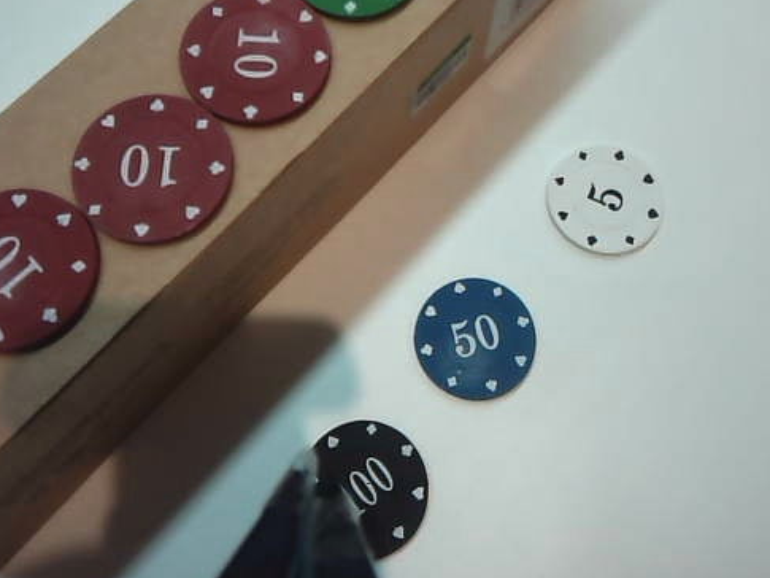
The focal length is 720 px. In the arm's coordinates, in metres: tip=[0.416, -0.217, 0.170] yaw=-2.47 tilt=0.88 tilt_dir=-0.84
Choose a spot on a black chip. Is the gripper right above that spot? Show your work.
Black chip: pixel (372, 486)
Where the gripper would land: (377, 497)
Gap right in the picture ≈ -0.002 m
Gap up in the picture ≈ 0.003 m
Picture right, in the arm's axes = (cos(yaw), sin(yaw)) = (cos(-2.47), sin(-2.47)) = (-0.783, -0.622)
Picture up, in the arm's axes = (-sin(yaw), cos(yaw)) = (0.622, -0.783)
Move = gap right × picture right + gap up × picture up = -0.002 × (-0.783, -0.622) + 0.003 × (0.622, -0.783) = (0.003, -0.001) m
New position = tip + move = (0.416, -0.217) + (0.003, -0.001) = (0.419, -0.218) m
Length of the move = √(0.003² + (-0.001)²) = 0.003 m
Lined up (within 0.02 m)? 0.003 < 0.02, so yes
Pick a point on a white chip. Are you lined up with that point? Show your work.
White chip: pixel (605, 199)
Where the gripper would land: (377, 497)
Gap right in the picture ≈ 0.075 m
Gap up in the picture ≈ 0.095 m
Picture right, in the arm's axes = (cos(yaw), sin(yaw)) = (cos(-2.47), sin(-2.47)) = (-0.783, -0.622)
Picture up, in the arm's axes = (-sin(yaw), cos(yaw)) = (0.622, -0.783)
Move = gap right × picture right + gap up × picture up = 0.075 × (-0.783, -0.622) + 0.095 × (0.622, -0.783) = (0.000, -0.121) m
New position = tip + move = (0.416, -0.217) + (0.000, -0.121) = (0.416, -0.338) m
Length of the move = √(0.000² + (-0.121)²) = 0.121 m
Lined up (within 0.02 m)? 0.121 ≥ 0.02, so no
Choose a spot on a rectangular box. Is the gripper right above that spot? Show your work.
Rectangular box: pixel (275, 199)
Where the gripper would land: (377, 497)
Gap right in the picture ≈ -0.024 m
Gap up in the picture ≈ 0.070 m
Picture right, in the arm's axes = (cos(yaw), sin(yaw)) = (cos(-2.47), sin(-2.47)) = (-0.783, -0.622)
Picture up, in the arm's axes = (-sin(yaw), cos(yaw)) = (0.622, -0.783)
Move = gap right × picture right + gap up × picture up = -0.024 × (-0.783, -0.622) + 0.070 × (0.622, -0.783) = (0.062, -0.040) m
New position = tip + move = (0.416, -0.217) + (0.062, -0.040) = (0.478, -0.257) m
Length of the move = √(0.062² + (-0.040)²) = 0.074 m
Lined up (within 0.02 m)? 0.074 ≥ 0.02, so no
